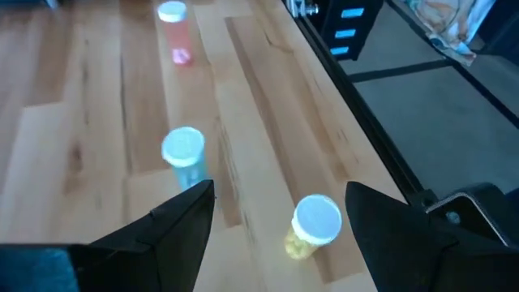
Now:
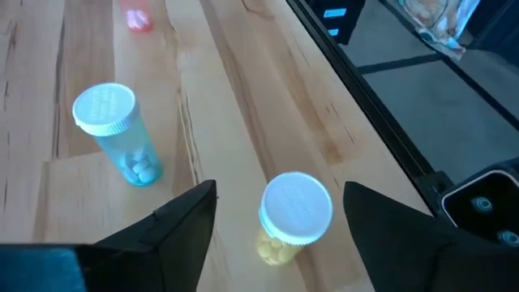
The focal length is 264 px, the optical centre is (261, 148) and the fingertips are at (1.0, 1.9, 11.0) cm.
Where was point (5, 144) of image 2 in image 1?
[92, 164]
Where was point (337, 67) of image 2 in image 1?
[346, 97]
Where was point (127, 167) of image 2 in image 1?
[187, 184]
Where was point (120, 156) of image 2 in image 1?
[182, 176]
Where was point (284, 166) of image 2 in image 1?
[304, 184]
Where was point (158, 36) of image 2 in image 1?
[198, 70]
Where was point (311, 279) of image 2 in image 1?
[325, 271]
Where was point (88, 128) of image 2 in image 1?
[174, 161]
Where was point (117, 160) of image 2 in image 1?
[180, 178]
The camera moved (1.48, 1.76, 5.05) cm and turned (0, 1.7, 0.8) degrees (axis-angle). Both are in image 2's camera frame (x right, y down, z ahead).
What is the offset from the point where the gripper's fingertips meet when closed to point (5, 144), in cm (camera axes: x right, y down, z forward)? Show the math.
Match in image 1: (92, 164)
Lens distortion: small
With the camera's turn undone = (92, 164) rotated by (0, -1.7, -0.8) degrees = (81, 167)
Shift in x = 81 - 5 = 76 px
Pixels from centre = 81 - 261 = -180 px
Depth = (focal length × move right - pixels from centre × move ahead) / shift = (264 × 1.48 - (-180) × 5.05) / 76 = (390.72 - (-909)) / 76 = 1299.72 / 76 = 17.1 cm
Right of the camera ≈ -16.8 cm
Down from the camera ≈ -0.2 cm
From the fingertips = (right, down, depth) - fingertips = (-16.8, -0.2, 17.1) - (1.0, 1.9, 11.0) = (-17.8, -2.1, 6.1) cm
Between the fingers? no
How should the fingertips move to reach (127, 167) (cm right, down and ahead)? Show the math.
Match in image 1: (187, 184)
Lens distortion: small
With the camera's turn undone = (187, 184) rotated by (0, -1.7, -0.8) degrees = (179, 185)
Shift in x = 179 - 127 = 52 px
Pixels from centre = 179 - 261 = -82 px
Depth = (focal length × move right - pixels from centre × move ahead) / shift = (264 × 1.48 - (-82) × 5.05) / 52 = (390.72 - (-414.1)) / 52 = 804.82 / 52 = 15.5 cm
Right of the camera = (x - centre x) × depth / focal length = (127 - 261) × 15.5 / 264 = -7.9 cm
Down from the camera = (y - centre y) × depth / focal length = (167 - 148) × 15.5 / 264 = 1.1 cm
From the fingertips = (right, down, depth) - fingertips = (-7.9, 1.1, 15.5) - (1.0, 1.9, 11.0) = (-8.9, -0.8, 4.5) cm
Between the fingers? no
